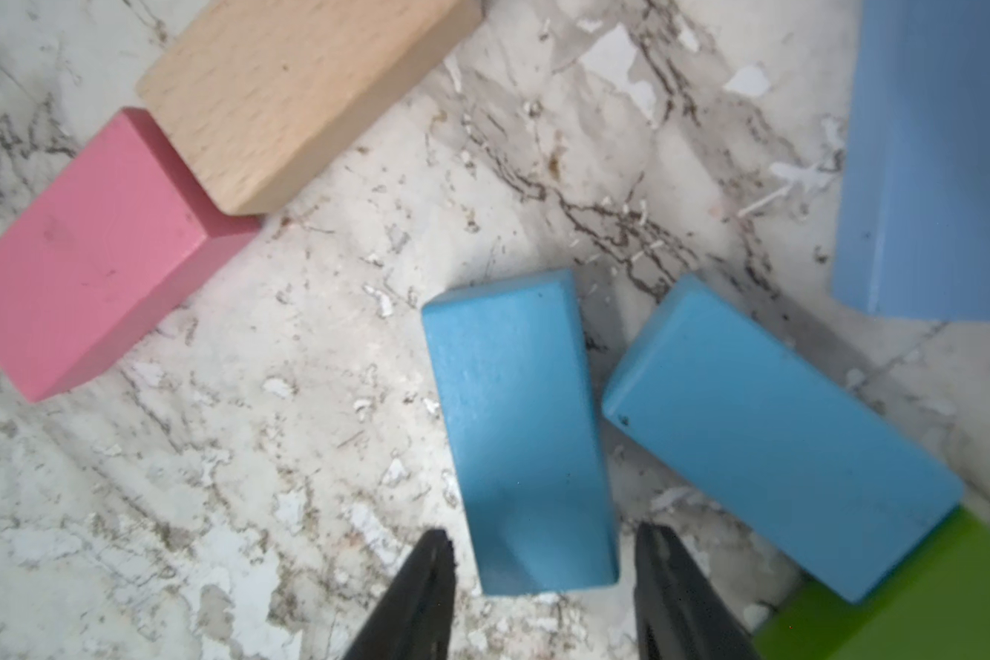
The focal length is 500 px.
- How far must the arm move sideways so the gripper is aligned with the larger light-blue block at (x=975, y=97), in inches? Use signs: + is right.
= 2.6
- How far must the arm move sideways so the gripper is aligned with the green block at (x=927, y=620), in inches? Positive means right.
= 2.7
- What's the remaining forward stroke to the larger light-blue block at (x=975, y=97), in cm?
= 1.8
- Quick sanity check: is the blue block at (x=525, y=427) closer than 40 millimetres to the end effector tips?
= yes
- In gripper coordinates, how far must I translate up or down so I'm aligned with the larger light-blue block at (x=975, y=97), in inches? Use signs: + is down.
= -3.0
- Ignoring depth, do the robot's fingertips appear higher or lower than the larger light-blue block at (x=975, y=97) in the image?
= lower
